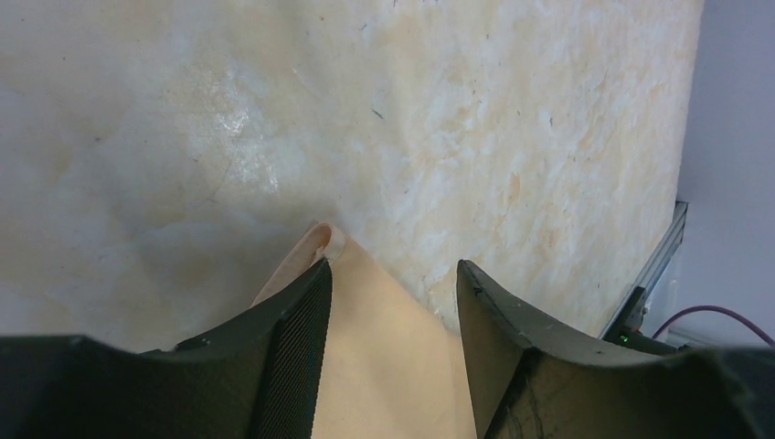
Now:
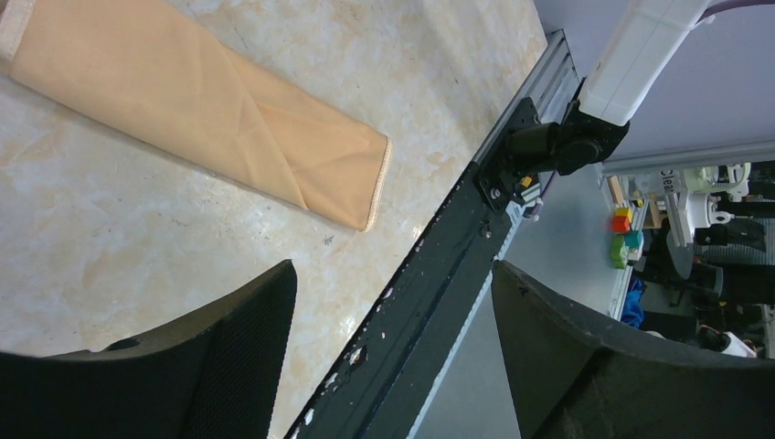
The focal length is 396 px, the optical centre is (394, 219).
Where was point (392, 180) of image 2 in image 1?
hidden
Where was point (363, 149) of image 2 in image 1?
hidden
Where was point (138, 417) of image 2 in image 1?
on the gripper
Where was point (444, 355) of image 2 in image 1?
out of view
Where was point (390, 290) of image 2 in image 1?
out of view
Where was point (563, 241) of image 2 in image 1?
hidden
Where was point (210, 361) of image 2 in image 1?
on the gripper
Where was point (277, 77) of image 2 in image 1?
hidden
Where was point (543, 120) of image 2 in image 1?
[644, 305]
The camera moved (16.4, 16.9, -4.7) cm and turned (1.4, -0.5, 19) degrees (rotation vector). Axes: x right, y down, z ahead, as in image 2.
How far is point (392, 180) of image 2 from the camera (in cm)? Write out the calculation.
Same point in image 1: hidden, so can't triangulate
Estimated depth: about 38.8 cm
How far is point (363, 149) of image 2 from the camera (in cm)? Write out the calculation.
Same point in image 1: hidden, so can't triangulate
Estimated depth: about 33.8 cm
